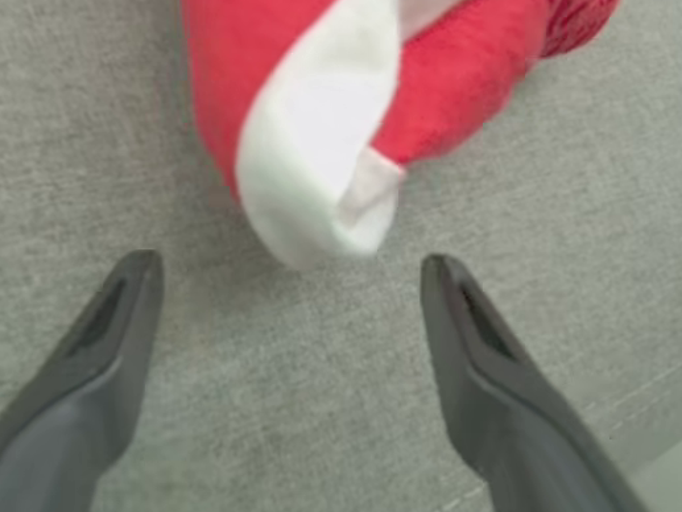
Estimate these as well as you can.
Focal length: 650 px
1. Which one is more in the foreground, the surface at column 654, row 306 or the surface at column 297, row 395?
the surface at column 297, row 395
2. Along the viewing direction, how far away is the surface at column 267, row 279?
0.124 m
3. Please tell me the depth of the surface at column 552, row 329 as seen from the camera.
0.158 m
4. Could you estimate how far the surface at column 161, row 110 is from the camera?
0.125 m
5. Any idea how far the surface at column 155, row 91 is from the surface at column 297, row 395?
0.066 m
